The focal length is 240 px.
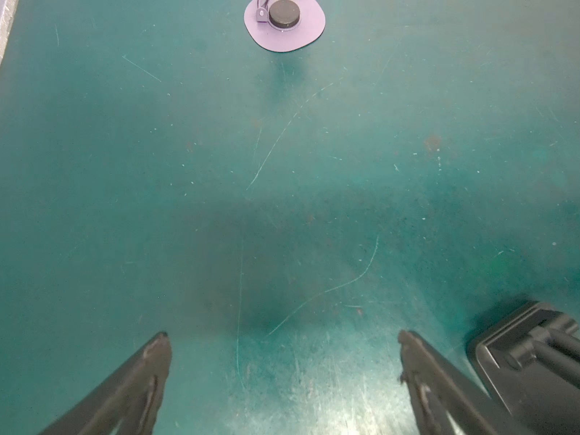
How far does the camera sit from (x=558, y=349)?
0.161 metres

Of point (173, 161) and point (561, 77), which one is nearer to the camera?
point (173, 161)

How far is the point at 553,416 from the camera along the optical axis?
0.464 feet

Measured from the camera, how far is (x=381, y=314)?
6.99 inches

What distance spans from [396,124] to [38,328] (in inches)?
12.58

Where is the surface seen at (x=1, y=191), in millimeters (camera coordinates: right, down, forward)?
(-243, -20, 200)

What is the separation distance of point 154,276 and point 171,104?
148 millimetres

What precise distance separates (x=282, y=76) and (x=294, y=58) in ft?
0.079

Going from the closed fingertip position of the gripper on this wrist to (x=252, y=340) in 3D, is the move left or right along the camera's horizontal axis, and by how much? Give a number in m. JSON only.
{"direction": "left", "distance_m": 0.024}

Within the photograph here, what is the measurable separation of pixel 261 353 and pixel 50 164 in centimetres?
23.3

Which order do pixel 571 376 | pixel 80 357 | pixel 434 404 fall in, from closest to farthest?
pixel 434 404 < pixel 571 376 < pixel 80 357

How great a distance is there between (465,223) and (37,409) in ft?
1.078

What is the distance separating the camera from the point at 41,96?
0.226 metres

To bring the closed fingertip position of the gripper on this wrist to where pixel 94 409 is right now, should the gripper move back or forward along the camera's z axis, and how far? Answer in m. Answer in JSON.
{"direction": "back", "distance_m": 0.035}

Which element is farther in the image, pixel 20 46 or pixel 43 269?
pixel 20 46

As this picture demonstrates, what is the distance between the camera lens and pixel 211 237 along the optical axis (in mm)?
191

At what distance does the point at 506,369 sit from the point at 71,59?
447 mm

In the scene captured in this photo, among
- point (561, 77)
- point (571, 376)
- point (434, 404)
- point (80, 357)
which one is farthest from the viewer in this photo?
point (561, 77)

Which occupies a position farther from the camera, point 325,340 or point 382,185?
point 382,185

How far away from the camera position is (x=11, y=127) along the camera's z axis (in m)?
0.217

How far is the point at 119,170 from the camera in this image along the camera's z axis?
20.6 cm

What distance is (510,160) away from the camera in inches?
8.36

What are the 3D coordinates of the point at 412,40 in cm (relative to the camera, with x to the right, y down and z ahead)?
(12.6, -17.0, 24.9)

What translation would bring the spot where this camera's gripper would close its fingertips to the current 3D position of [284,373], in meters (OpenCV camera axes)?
(-0.001, 0.050, 0.072)

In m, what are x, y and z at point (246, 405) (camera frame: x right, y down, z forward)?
(-0.029, 0.115, 0.162)

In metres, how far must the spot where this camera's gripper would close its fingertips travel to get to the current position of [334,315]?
0.090

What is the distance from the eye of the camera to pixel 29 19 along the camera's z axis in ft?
0.830
